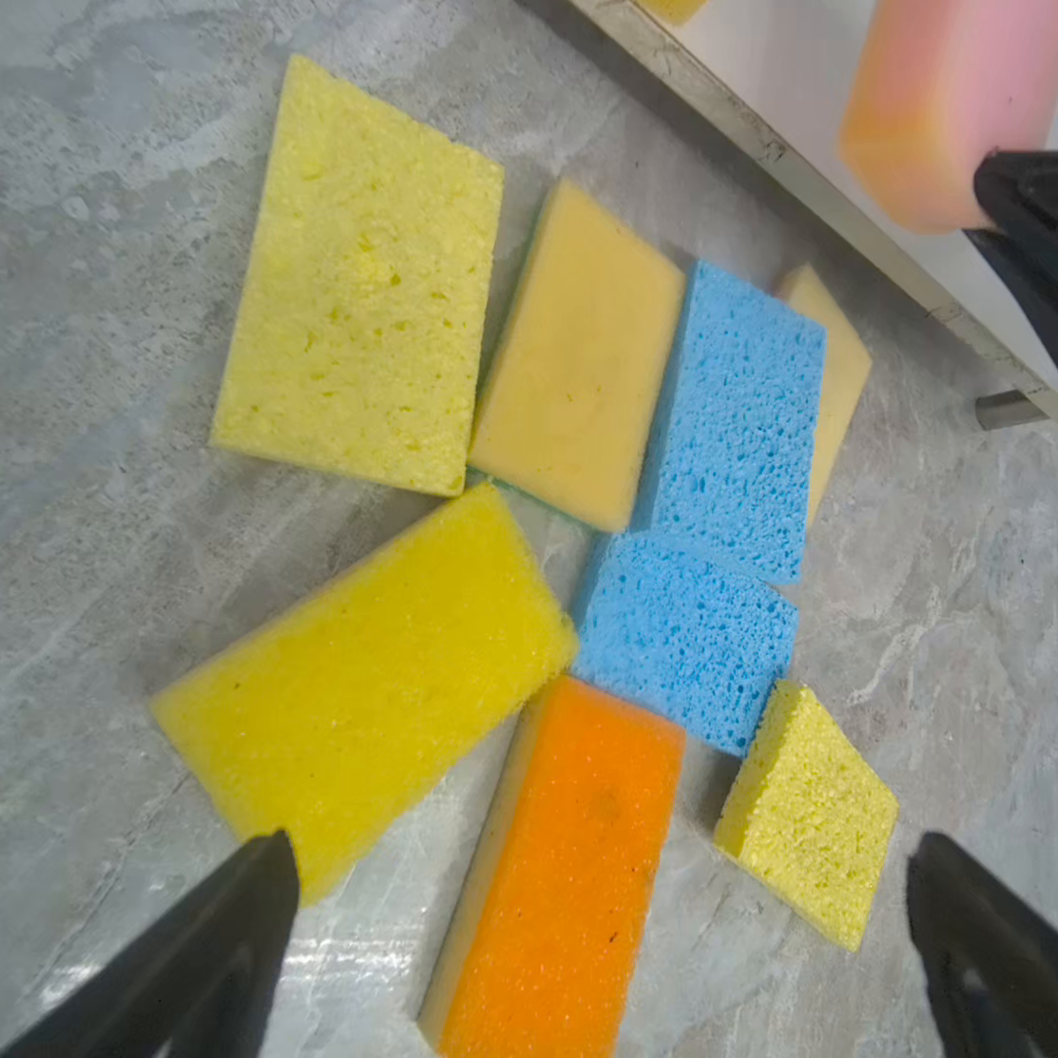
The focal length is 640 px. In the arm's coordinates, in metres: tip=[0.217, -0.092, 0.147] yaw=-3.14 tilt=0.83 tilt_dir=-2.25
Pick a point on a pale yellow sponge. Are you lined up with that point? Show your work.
Pale yellow sponge: pixel (591, 327)
Going straight down, the gripper lands at: (364, 736)
Offset right in the picture ≈ 0.079 m
Offset up in the picture ≈ 0.139 m
Picture right, in the arm's axes = (cos(yaw), sin(yaw)) = (cos(-3.14), sin(-3.14)) = (-1.000, -0.002)
Picture up, in the arm's axes = (-sin(yaw), cos(yaw)) = (0.002, -1.000)
Move = offset right · picture right + offset up · picture up = 0.079 · (-1.000, -0.002) + 0.139 · (0.002, -1.000) = (-0.079, -0.139) m
Goal = tip + move = (0.217, -0.092) + (-0.079, -0.139) = (0.138, -0.231) m
Distance to move = √((-0.079)² + (-0.139)²) = 0.160 m
Lined up (within 0.02 m)? 0.160 ≥ 0.02, so no
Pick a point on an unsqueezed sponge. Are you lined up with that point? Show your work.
Unsqueezed sponge: pixel (686, 632)
Going straight down, the gripper lands at: (364, 736)
Offset right in the picture ≈ 0.136 m
Offset up in the picture ≈ 0.026 m
Picture right, in the arm's axes = (cos(yaw), sin(yaw)) = (cos(-3.14), sin(-3.14)) = (-1.000, -0.002)
Picture up, in the arm's axes = (-sin(yaw), cos(yaw)) = (0.002, -1.000)
Move = offset right · picture right + offset up · picture up = 0.136 · (-1.000, -0.002) + 0.026 · (0.002, -1.000) = (-0.136, -0.026) m
Goal = tip + move = (0.217, -0.092) + (-0.136, -0.026) = (0.081, -0.118) m
Distance to move = √((-0.136)² + (-0.026)²) = 0.138 m
Lined up (within 0.02 m)? 0.138 ≥ 0.02, so no
